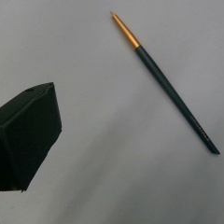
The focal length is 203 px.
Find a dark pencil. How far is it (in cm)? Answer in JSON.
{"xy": [172, 89], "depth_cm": 16.7}
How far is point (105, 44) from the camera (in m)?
0.172
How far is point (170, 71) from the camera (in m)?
0.170
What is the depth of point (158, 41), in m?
0.173
